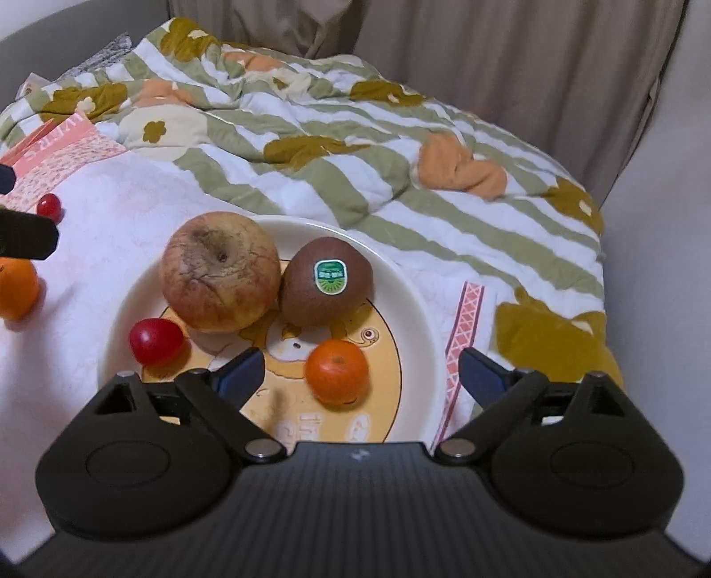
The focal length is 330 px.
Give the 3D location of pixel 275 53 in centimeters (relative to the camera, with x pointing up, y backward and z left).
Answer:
(86.2, -106.3, 32.6)

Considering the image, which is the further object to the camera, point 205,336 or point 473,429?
point 205,336

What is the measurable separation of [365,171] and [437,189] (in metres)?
0.169

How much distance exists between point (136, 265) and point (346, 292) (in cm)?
17.1

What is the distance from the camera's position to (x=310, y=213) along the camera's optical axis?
0.516 meters

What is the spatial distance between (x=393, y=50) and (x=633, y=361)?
1.264m

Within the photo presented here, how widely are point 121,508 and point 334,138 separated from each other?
758 millimetres

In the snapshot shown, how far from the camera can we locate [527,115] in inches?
39.88

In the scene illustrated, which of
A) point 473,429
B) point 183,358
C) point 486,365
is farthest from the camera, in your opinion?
point 183,358

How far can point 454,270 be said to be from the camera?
469 millimetres

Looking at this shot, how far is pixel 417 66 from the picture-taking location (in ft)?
3.529

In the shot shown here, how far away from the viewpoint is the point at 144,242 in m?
0.234

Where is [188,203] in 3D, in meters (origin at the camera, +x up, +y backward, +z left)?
(0.065, -0.279, 0.160)

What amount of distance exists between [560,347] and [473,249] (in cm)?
26.4

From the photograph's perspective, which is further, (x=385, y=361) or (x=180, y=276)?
(x=385, y=361)

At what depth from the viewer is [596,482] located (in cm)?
3.8

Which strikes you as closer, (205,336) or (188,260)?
(188,260)

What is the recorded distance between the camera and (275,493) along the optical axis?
0.044m

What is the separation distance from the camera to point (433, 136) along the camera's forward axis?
2.346 feet

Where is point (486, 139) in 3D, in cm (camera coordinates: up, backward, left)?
(39.8, -88.1, -38.0)

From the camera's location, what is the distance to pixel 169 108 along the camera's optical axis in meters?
0.663

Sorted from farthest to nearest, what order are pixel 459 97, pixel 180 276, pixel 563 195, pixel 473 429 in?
1. pixel 459 97
2. pixel 563 195
3. pixel 180 276
4. pixel 473 429

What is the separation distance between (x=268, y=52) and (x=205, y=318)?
4.227 ft
